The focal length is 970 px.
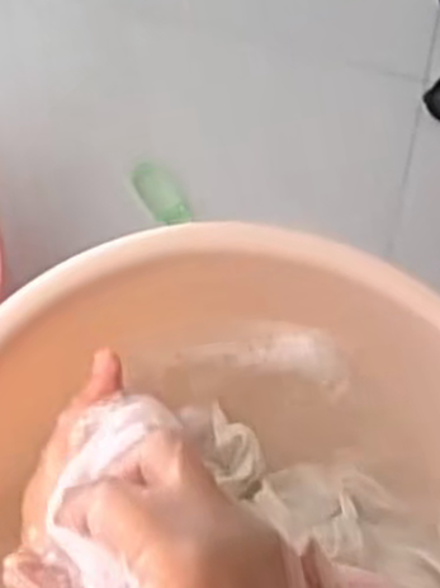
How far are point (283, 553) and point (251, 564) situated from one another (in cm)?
2.1

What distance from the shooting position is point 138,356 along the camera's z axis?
1.838 ft

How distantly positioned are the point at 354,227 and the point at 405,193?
0.199 feet

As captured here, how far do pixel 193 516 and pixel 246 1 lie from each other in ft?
2.48

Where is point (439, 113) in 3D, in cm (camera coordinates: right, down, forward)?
(20.8, -17.3, 94.0)

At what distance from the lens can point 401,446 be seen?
21.79 inches

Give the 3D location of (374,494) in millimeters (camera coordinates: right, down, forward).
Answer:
(83, 107, 561)

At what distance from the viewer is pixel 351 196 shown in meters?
0.91

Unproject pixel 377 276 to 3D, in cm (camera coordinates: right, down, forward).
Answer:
(7.9, -1.0, 51.1)

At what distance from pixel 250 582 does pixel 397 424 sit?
21.6 cm

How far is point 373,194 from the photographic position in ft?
3.00

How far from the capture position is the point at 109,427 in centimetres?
41.9

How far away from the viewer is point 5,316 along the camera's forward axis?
0.50 metres

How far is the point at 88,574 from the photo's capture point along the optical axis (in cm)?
35.9

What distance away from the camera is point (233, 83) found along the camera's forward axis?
3.177ft

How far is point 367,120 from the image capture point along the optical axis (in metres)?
0.91
